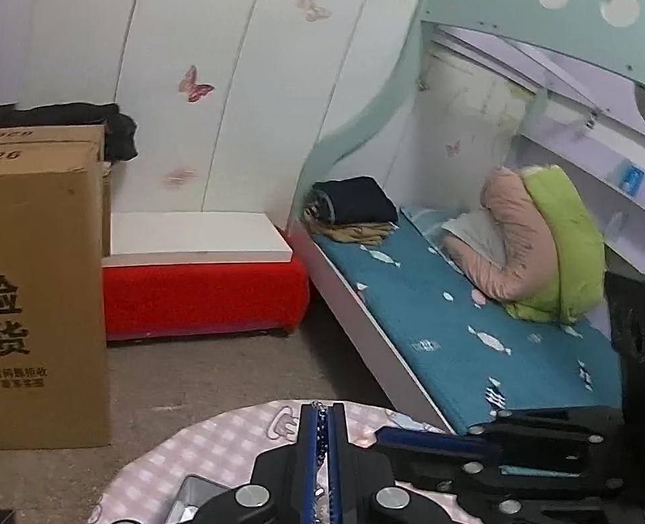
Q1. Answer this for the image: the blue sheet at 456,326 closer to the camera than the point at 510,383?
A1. Nope.

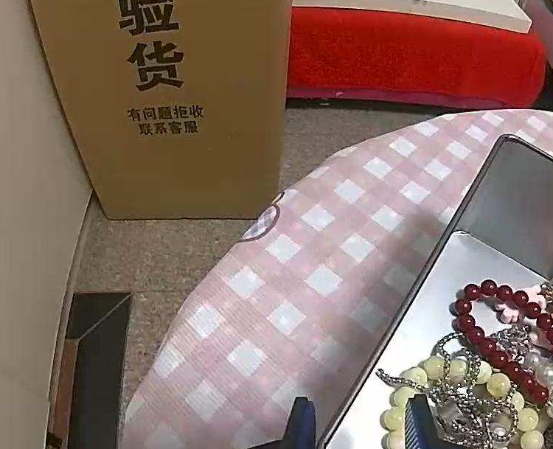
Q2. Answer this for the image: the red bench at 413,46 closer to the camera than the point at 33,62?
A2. Nope.

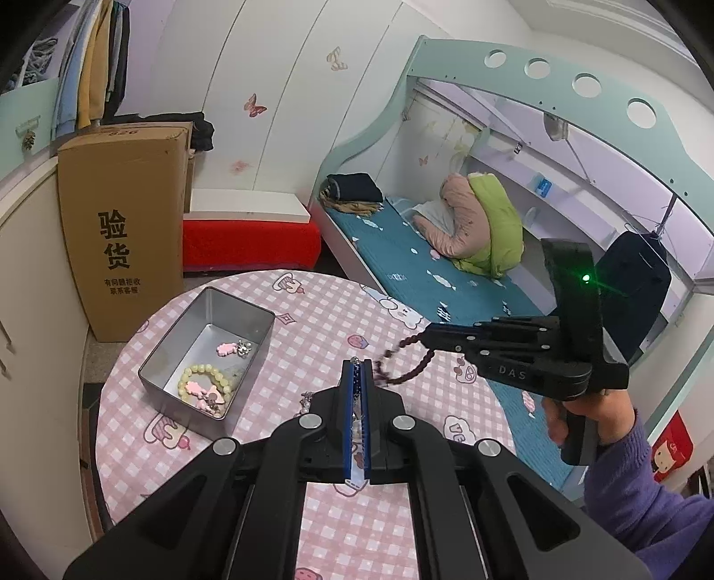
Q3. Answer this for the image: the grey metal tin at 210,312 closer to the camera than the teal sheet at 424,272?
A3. Yep.

